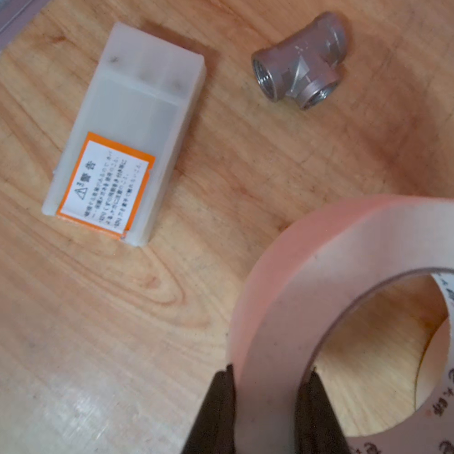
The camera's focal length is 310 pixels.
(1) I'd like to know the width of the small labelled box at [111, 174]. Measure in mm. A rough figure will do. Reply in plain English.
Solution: 50 mm wide.
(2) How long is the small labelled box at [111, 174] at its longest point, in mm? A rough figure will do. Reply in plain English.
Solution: 94 mm.
